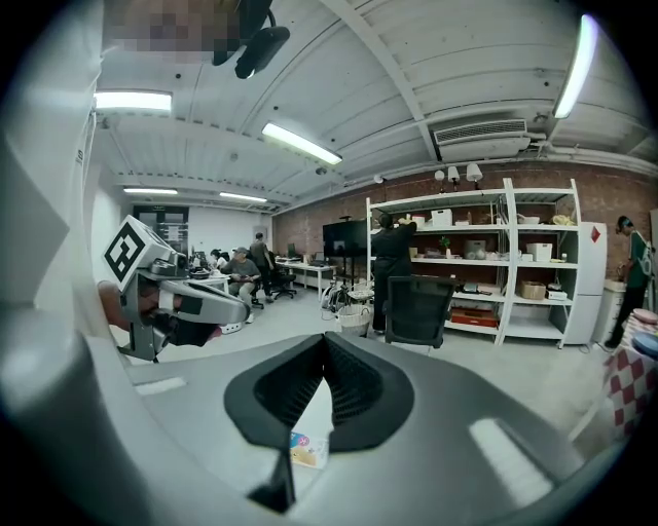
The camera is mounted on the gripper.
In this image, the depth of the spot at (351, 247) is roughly 283 centimetres.
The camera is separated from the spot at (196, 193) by 316 centimetres.
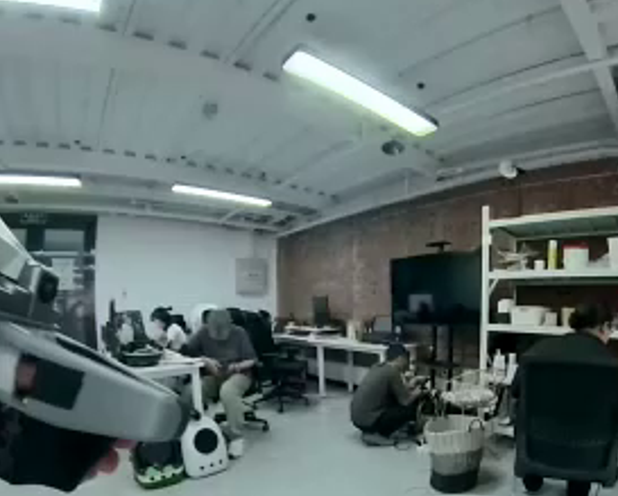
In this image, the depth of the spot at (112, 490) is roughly 184 centimetres.
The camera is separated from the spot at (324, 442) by 250 centimetres.
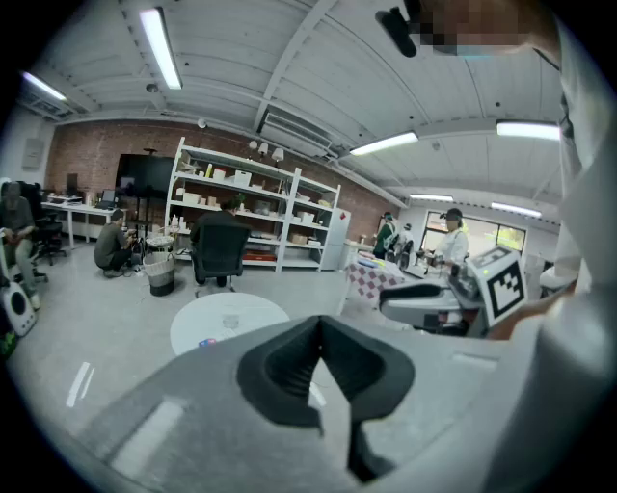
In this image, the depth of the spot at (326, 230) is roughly 303 centimetres.
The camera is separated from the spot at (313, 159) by 288 centimetres.
